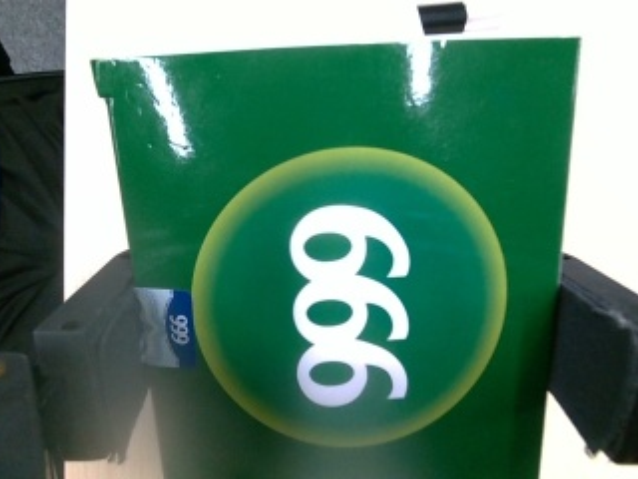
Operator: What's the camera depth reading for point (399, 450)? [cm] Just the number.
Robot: 8.4
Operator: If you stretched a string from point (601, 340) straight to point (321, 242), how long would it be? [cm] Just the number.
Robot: 4.7
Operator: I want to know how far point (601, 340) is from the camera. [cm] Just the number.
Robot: 7.1
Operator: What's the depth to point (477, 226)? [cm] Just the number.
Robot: 7.4
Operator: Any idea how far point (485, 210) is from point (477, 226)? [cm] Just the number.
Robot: 0.3
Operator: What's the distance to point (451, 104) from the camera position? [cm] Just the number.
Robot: 7.0
